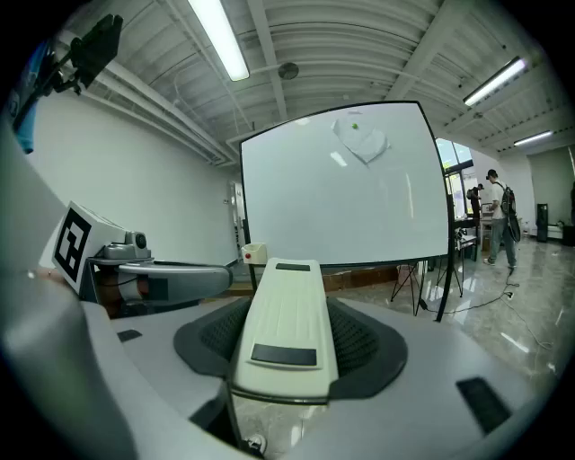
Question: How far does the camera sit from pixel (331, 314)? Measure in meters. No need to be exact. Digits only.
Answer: 0.08

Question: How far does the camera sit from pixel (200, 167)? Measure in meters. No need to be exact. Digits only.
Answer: 2.21

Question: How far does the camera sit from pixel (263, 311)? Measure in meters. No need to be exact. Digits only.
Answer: 0.08

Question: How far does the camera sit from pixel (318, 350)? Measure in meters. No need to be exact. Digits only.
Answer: 0.06

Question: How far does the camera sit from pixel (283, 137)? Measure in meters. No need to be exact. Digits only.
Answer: 0.74

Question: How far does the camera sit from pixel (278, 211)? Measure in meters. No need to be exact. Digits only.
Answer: 0.80

